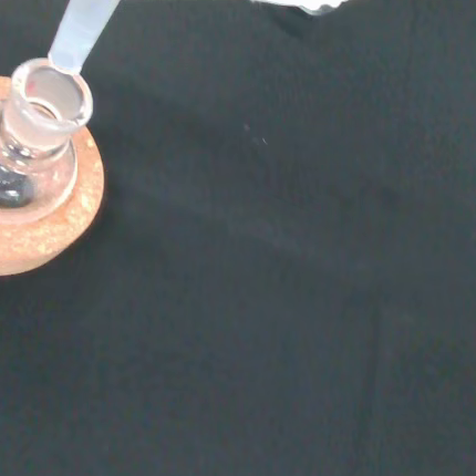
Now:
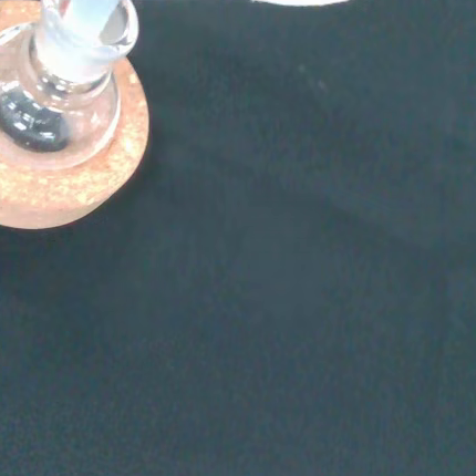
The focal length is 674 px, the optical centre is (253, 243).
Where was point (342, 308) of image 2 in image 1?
[283, 343]
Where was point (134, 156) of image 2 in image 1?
[90, 210]
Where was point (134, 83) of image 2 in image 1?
[91, 147]
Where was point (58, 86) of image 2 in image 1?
[22, 152]
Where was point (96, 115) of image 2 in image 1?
[57, 175]
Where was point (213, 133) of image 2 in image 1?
[165, 187]
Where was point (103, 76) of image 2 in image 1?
[62, 144]
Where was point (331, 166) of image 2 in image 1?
[274, 215]
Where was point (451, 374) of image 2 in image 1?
[384, 403]
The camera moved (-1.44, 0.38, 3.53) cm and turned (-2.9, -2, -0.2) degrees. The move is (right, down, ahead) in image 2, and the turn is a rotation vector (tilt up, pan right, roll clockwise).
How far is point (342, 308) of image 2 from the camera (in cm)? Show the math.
Same point in image 1: (283, 343)
Lens distortion: small
Corrected for the turn = (283, 343) rotated by (2.9, 2, 0.2) degrees = (306, 309)
Shift in x = 306 − 342 = -36 px
Pixels from centre = 306 − 253 = 53 px
Depth = (focal length × move right − pixels from centre × move ahead) ÷ shift = (674 × (-1.44) − 53 × 3.53) ÷ (-36) = (-970.56 − 187.09) ÷ (-36) = -1157.65 ÷ (-36) = 32.2 cm
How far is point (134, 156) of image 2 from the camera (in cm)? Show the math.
Same point in image 1: (90, 210)
Lens distortion: small
Corrected for the turn = (90, 210) rotated by (2.9, 2, 0.2) degrees = (114, 176)
Shift in x = 114 − 134 = -20 px
Pixels from centre = 114 − 253 = -139 px
Depth = (focal length × move right − pixels from centre × move ahead) ÷ shift = (674 × (-1.44) − (-139) × 3.53) ÷ (-20) = (-970.56 − (-490.67)) ÷ (-20) = -479.89 ÷ (-20) = 24.0 cm
